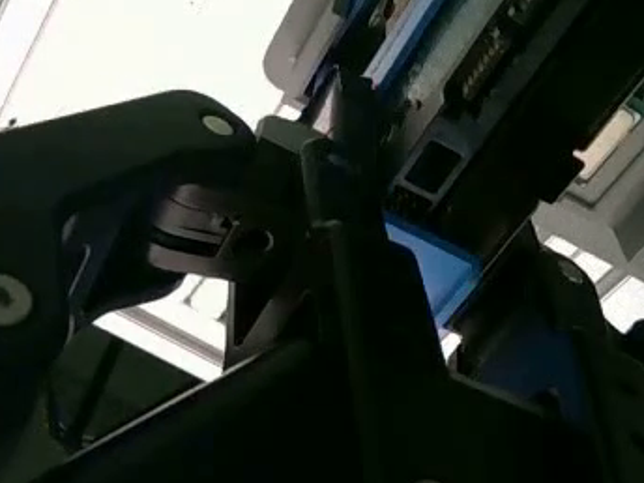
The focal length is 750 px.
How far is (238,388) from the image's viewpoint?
0.077 meters

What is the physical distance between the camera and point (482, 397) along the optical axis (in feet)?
0.292

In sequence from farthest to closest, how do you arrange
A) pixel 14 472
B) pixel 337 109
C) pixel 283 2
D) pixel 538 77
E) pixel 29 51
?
1. pixel 29 51
2. pixel 283 2
3. pixel 337 109
4. pixel 538 77
5. pixel 14 472

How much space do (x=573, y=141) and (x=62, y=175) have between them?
7.2 centimetres

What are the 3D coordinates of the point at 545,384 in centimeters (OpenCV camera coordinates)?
(3.0, 1.9, 10.1)

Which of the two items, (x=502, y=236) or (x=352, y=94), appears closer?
(x=502, y=236)

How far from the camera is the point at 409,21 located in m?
0.142

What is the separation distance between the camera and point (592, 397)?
90 millimetres

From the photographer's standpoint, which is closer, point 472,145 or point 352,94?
point 472,145

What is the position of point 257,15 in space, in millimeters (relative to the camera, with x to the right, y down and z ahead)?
(-23, -80, 260)

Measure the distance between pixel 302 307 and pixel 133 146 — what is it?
0.099 feet

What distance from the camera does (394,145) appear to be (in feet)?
0.415

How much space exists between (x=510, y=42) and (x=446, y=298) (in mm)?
42

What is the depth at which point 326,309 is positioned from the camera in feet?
0.283

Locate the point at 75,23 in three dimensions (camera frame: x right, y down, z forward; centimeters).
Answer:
(-8.9, -7.9, 26.8)

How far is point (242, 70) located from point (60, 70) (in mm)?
69

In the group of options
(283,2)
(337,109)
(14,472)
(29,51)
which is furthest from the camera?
(29,51)

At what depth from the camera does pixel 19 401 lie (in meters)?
0.069

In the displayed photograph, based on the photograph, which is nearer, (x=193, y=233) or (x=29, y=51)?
(x=193, y=233)

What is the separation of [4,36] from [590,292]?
238 mm

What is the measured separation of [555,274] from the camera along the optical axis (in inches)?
4.66

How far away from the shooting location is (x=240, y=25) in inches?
10.33

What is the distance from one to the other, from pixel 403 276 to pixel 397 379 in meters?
0.019
